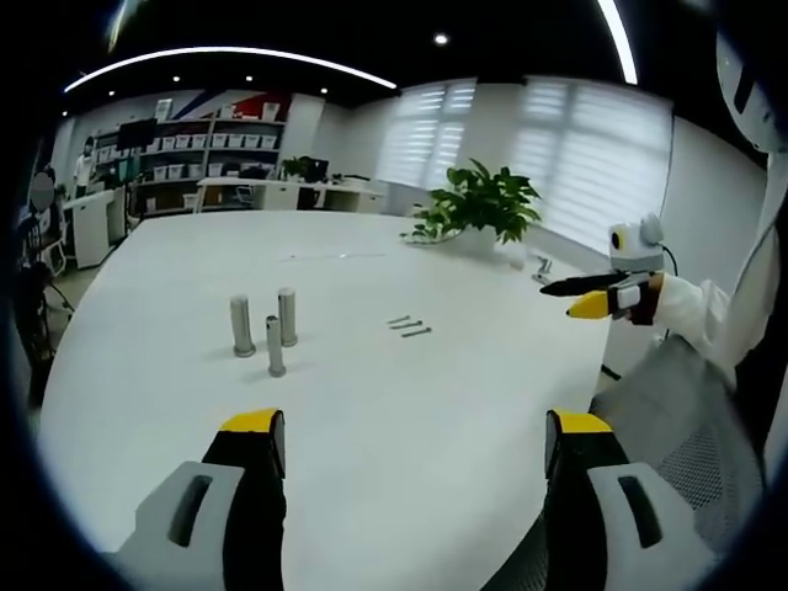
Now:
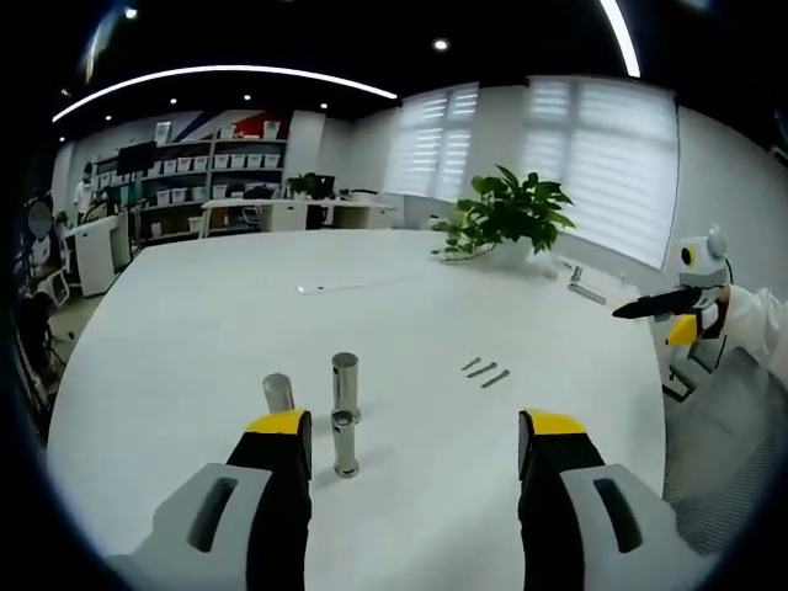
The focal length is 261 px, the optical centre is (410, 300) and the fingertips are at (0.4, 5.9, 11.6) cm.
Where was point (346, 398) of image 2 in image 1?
[285, 323]
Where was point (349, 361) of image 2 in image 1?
[289, 291]
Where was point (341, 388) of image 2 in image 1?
[282, 313]
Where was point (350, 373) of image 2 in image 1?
[289, 302]
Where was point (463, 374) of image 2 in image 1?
[389, 326]
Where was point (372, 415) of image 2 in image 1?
[306, 342]
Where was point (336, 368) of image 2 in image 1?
[280, 296]
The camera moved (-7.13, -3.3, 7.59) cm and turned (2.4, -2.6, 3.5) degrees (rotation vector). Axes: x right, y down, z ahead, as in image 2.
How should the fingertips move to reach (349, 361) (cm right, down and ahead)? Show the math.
Match in image 1: (289, 291)
Lens distortion: small
With the camera's turn undone = (289, 291) rotated by (-2.4, 2.6, -3.5) degrees = (303, 309)
Parallax in y = 309 - 361 = -52 px
Pixels from centre = 309 - 300 = 9 px
Depth = (focal length · move down - pixels from centre · move ahead) / parallax = (261 · (-3.3) - 9 · 7.59) / (-52) = (-861.3 - 68.31) / (-52) = -929.61 / (-52) = 17.9 cm
Right of the camera ≈ -4.4 cm
Down from the camera ≈ 4.3 cm
Offset = (right, down, depth) - fingertips = (-4.4, 4.3, 17.9) - (0.4, 5.9, 11.6) = (-4.8, -1.6, 6.3) cm
Is that point where the fingertips would close? no
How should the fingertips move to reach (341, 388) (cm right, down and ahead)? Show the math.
Match in image 1: (282, 313)
Lens distortion: small
With the camera's turn undone = (282, 313) rotated by (-2.4, 2.6, -3.5) degrees = (297, 331)
Parallax in y = 331 - 388 = -57 px
Pixels from centre = 331 - 300 = 31 px
Depth = (focal length · move down - pixels from centre · move ahead) / parallax = (261 · (-3.3) - 31 · 7.59) / (-57) = (-861.3 - 235.29) / (-57) = -1096.59 / (-57) = 19.2 cm
Right of the camera ≈ -5.5 cm
Down from the camera ≈ 6.9 cm
Offset = (right, down, depth) - fingertips = (-5.5, 6.9, 19.2) - (0.4, 5.9, 11.6) = (-5.9, 1.0, 7.6) cm
Is that point where the fingertips would close? no
